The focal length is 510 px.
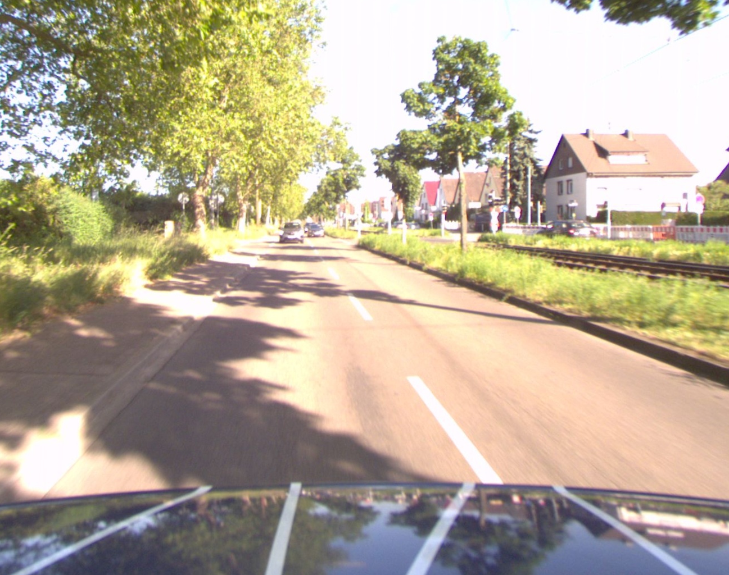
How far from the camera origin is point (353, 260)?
854 inches

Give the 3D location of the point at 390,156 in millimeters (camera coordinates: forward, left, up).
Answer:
(24967, -1109, 6457)

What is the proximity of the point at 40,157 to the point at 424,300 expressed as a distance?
332 inches

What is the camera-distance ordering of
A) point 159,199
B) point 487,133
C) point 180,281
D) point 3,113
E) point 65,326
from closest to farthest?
point 65,326 < point 3,113 < point 180,281 < point 487,133 < point 159,199

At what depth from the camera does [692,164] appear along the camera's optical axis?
57.6m

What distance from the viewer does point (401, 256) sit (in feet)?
68.5

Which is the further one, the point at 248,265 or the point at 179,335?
the point at 248,265

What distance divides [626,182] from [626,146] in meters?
4.36

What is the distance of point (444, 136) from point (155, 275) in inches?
404

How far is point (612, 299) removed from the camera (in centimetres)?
902

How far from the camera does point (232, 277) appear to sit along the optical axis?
14631 millimetres

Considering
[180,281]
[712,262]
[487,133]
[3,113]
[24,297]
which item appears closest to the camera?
[24,297]

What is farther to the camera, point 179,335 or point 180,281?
point 180,281

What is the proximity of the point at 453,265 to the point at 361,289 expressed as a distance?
297cm

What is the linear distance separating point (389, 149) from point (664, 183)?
44.3m

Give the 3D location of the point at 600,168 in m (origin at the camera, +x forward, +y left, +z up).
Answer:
(55.96, -24.02, 12.59)

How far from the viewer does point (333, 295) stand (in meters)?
11.5

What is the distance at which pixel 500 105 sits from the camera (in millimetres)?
15105

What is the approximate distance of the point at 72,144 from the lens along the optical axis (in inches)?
387

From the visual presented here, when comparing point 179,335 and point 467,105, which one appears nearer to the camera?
point 179,335

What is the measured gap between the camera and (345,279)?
1481cm

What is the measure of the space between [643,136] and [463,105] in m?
53.2

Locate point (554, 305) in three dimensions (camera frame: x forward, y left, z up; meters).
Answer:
(9.17, -3.08, -0.24)
